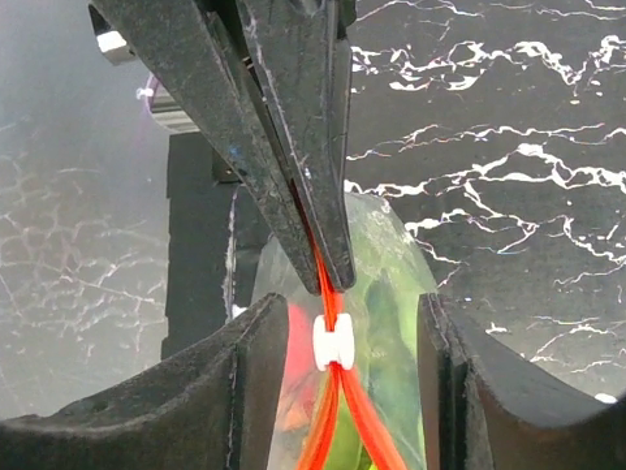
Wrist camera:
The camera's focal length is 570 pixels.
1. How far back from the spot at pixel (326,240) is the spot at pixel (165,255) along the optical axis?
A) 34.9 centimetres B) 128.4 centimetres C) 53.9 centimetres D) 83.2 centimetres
A) 34.9 centimetres
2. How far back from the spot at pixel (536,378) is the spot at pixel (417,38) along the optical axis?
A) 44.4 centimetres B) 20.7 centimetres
A) 44.4 centimetres
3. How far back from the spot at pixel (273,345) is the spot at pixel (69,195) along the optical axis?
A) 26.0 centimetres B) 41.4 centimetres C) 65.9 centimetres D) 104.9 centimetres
B) 41.4 centimetres
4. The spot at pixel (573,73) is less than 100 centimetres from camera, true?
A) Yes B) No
A) Yes
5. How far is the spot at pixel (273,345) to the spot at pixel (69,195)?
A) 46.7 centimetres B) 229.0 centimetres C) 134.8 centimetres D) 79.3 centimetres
A) 46.7 centimetres
